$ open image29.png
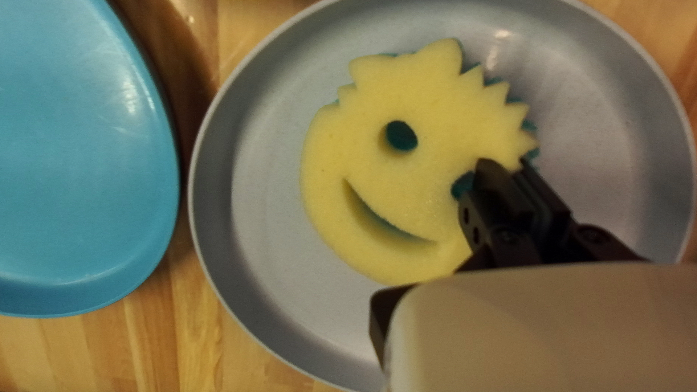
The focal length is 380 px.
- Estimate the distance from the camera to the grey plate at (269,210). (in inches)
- 8.8 inches
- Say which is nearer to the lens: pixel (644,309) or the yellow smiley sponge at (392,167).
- pixel (644,309)
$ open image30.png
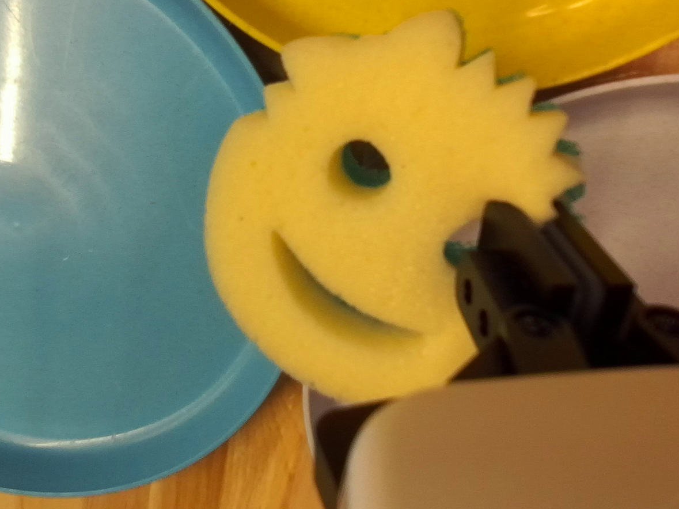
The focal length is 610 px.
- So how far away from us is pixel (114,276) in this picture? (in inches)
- 10.0 inches
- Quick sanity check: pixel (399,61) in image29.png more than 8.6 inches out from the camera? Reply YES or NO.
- NO
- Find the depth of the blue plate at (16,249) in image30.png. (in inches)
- 9.9 inches
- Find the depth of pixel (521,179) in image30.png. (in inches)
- 5.9 inches
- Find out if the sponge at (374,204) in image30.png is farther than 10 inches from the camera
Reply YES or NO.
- NO
